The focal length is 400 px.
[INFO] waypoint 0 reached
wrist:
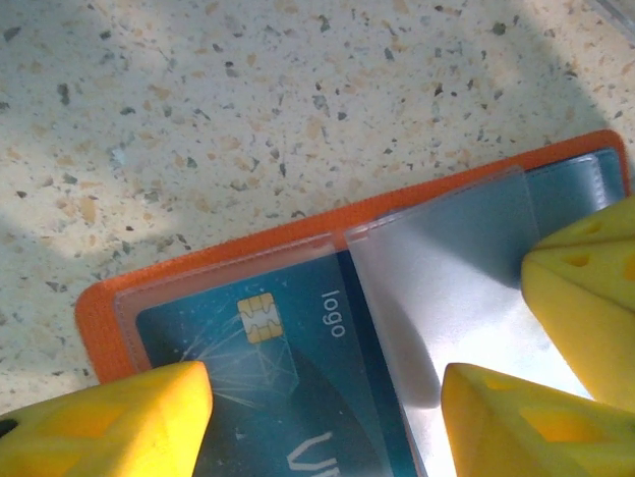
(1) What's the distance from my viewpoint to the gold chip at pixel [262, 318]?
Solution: 9.6 centimetres.
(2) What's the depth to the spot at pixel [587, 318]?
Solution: 7.9 centimetres.
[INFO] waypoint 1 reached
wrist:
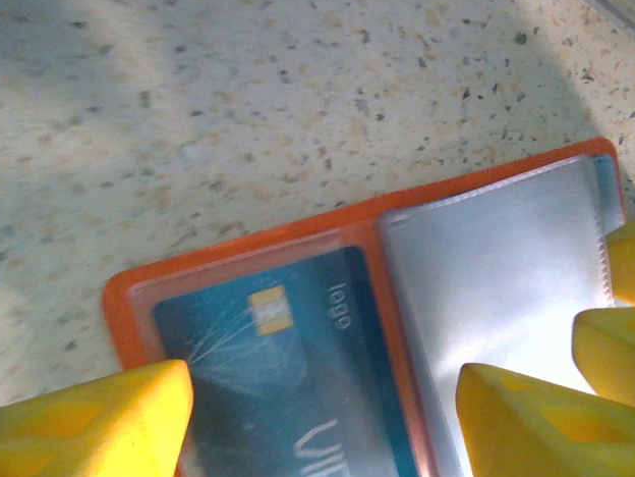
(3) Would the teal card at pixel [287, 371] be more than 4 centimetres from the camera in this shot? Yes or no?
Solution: Yes.
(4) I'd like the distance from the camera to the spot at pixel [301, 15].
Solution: 10.1 centimetres.
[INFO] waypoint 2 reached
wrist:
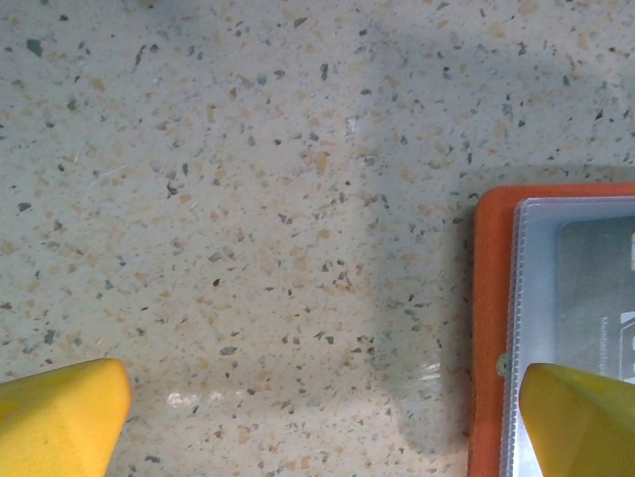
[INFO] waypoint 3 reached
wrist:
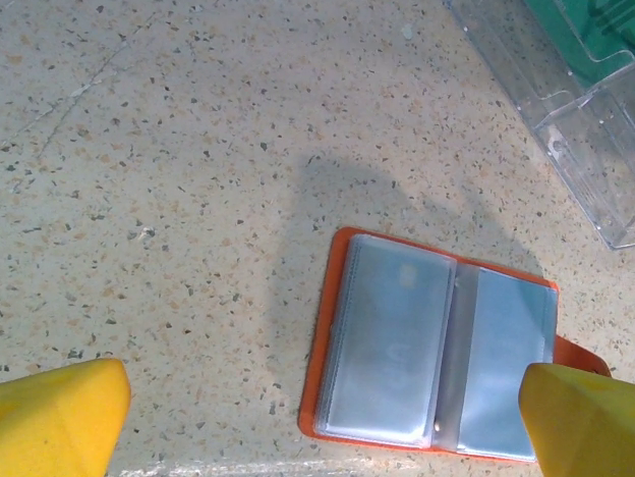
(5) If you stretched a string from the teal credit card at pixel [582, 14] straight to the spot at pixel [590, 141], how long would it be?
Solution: 8.3 centimetres.
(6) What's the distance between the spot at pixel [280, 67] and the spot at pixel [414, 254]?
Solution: 11.9 centimetres.
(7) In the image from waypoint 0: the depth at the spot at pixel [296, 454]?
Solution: 10.1 centimetres.
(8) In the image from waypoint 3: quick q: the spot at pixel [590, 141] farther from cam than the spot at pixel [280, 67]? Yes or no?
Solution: Yes.
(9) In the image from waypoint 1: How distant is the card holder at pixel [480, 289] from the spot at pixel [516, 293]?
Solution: 1.2 centimetres.
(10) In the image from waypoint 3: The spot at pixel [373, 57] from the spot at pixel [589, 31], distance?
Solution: 13.3 centimetres.
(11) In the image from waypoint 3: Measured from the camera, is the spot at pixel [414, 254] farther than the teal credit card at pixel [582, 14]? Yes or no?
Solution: No.
